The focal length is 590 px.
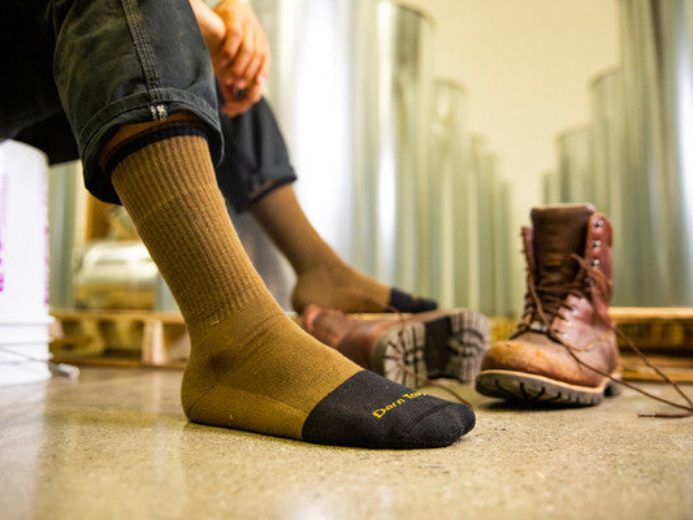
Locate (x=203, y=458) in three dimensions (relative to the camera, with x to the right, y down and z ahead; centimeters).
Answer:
(-10, 14, 40)

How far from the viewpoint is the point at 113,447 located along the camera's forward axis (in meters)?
0.44

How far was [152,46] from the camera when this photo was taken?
445 mm

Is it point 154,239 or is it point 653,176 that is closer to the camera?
point 154,239

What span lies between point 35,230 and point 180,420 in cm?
44

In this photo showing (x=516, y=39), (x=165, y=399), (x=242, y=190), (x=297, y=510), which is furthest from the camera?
(x=516, y=39)

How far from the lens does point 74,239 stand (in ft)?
5.83

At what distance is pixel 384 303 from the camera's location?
34.9 inches

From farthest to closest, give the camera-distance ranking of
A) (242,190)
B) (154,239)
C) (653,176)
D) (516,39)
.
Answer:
(516,39), (653,176), (242,190), (154,239)

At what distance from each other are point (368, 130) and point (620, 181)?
2.16 feet

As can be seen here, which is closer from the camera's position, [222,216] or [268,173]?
[222,216]

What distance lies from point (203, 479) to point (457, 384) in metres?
0.61

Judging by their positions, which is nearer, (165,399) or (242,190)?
(165,399)

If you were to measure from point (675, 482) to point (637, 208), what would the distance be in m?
1.12

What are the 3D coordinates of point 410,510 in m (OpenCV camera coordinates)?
(0.03, 0.13, 0.30)

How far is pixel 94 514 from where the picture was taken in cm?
29

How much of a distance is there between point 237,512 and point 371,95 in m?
1.17

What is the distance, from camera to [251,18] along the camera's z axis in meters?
0.68

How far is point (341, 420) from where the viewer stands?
1.43ft

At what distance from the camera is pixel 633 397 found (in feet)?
2.59

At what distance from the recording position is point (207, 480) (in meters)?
0.35

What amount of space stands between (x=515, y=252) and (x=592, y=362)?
9.74 feet

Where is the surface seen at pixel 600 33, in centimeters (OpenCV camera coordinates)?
(120, -107, 281)
